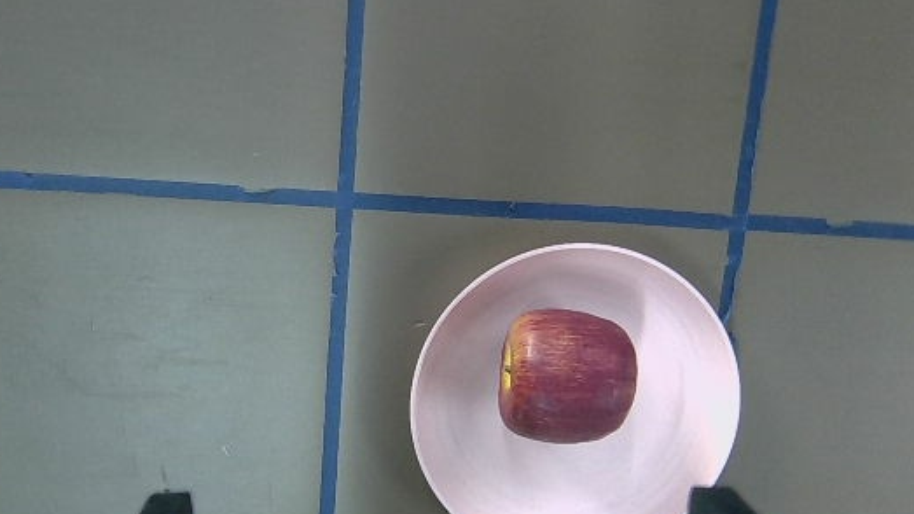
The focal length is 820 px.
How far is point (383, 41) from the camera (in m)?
0.471
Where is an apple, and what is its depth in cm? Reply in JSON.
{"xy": [568, 361], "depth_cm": 42.7}
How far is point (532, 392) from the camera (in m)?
0.429
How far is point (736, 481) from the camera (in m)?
0.520
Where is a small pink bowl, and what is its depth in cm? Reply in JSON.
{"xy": [558, 504], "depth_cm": 51.3}
